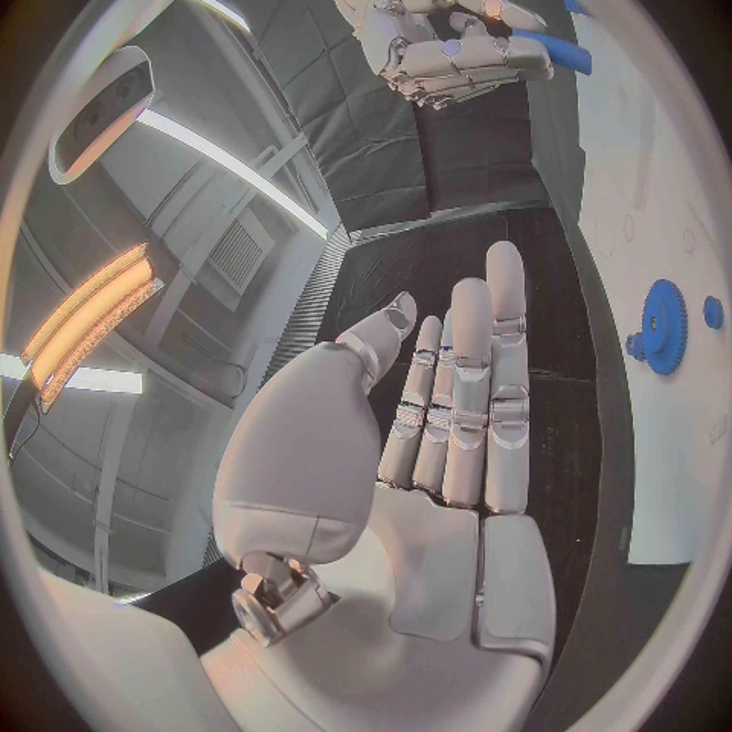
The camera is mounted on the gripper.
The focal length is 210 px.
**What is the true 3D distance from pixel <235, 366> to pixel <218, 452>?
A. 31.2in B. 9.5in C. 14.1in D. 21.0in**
D

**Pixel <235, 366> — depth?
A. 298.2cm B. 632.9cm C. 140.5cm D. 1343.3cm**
C

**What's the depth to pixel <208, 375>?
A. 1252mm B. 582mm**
A

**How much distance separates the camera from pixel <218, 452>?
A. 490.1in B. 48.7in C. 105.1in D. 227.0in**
B

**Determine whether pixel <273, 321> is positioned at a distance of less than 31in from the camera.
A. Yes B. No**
B

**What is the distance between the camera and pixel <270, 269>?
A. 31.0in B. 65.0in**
B

